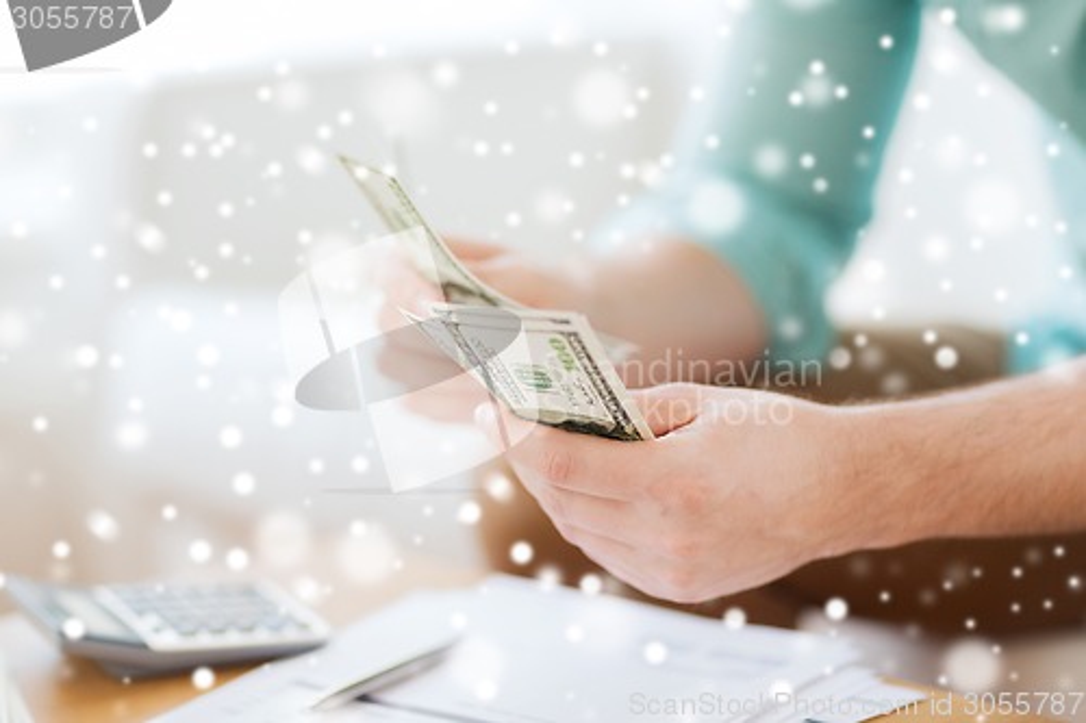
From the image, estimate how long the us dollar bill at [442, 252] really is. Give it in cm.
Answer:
15.2 cm
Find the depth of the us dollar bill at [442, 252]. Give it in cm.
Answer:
84.9 cm
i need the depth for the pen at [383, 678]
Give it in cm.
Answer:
87.7 cm
